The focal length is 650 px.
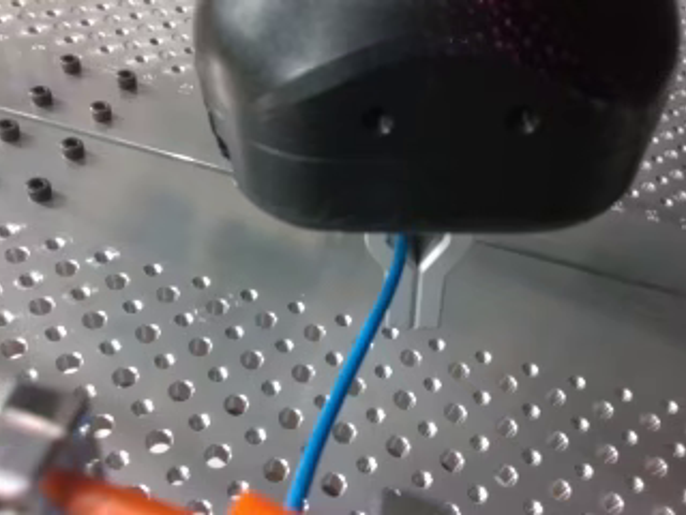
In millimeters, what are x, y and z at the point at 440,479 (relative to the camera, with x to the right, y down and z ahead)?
(34, 78, 227)

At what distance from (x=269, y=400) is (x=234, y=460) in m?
0.026

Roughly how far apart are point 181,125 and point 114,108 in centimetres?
3.4

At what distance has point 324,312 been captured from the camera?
0.268m

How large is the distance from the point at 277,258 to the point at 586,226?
6.47 inches

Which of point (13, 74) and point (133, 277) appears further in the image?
point (13, 74)

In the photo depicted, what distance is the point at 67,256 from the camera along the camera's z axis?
26.4 centimetres

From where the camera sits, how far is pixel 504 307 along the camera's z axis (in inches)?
11.34

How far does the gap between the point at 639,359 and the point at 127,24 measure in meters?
0.327

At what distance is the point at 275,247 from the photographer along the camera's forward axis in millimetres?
287

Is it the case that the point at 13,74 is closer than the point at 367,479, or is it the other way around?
the point at 367,479

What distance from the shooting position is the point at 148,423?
0.222m

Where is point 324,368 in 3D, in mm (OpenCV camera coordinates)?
(-7, 42, 250)

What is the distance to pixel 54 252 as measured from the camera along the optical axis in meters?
0.265

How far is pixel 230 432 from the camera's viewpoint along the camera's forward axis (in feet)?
0.739

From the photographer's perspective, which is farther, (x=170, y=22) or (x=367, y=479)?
(x=170, y=22)

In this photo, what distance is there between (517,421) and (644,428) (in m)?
0.054

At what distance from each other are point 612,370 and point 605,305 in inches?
1.45

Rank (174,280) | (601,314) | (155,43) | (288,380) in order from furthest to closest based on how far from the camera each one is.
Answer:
(155,43)
(601,314)
(174,280)
(288,380)

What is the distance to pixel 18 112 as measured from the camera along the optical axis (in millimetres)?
317

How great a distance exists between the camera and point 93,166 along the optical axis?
30.1 cm

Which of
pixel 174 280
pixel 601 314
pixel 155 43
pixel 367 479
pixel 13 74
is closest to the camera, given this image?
pixel 367 479

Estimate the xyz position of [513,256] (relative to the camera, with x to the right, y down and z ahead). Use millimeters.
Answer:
(82, -1, 311)
